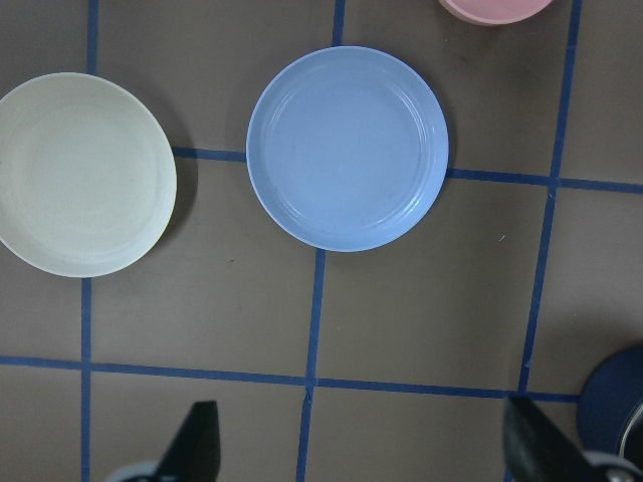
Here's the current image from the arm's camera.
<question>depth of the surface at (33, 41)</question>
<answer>Roughly 18.4 in</answer>
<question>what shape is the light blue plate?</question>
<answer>round, a circle</answer>
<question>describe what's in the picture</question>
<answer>A wrist camera view looking down at a grey surface with a grid of blue lines, with a cream plate, a light blue plate, part of a pink item and part of a dark blue round item on it, and blurry gripper fingers at the bottom.</answer>
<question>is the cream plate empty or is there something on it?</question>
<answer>The cream plate is empty.</answer>
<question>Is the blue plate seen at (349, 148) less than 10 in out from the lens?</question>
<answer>No</answer>
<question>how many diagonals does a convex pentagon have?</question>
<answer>A convex pentagon has five diagonals.</answer>
